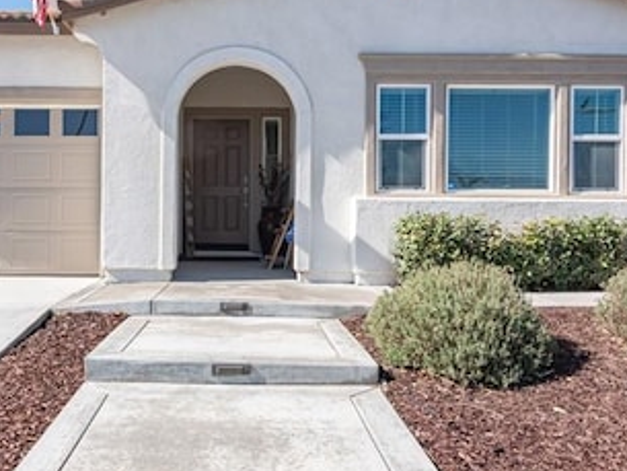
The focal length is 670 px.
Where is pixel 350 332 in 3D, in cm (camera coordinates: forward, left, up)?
(751, -37, -103)

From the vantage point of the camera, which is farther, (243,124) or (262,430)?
(243,124)

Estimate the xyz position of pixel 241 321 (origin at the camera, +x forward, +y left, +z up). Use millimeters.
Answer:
(7799, 860, -987)

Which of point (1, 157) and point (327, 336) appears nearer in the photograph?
point (327, 336)

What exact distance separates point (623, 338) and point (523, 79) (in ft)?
14.0

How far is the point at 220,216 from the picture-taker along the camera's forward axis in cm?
1238

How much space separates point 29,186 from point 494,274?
734cm

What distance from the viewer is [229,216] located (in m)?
12.4

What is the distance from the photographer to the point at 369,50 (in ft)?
31.6

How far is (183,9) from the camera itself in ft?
30.6

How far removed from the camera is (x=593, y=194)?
10.3 metres

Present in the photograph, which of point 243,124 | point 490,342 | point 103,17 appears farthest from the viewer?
point 243,124

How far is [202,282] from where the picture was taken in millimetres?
9440

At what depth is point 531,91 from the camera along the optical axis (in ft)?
33.1

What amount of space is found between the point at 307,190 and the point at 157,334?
11.6 feet

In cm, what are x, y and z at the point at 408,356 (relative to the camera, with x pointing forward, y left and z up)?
(633, -82, -108)

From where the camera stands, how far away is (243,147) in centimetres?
1223

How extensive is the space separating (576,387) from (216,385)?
3.07 meters

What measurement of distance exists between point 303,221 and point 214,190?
123 inches

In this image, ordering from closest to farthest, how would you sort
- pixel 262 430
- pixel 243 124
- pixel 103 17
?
pixel 262 430 → pixel 103 17 → pixel 243 124

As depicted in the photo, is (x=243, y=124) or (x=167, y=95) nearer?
(x=167, y=95)

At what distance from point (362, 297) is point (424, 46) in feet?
12.3

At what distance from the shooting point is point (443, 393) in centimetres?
586
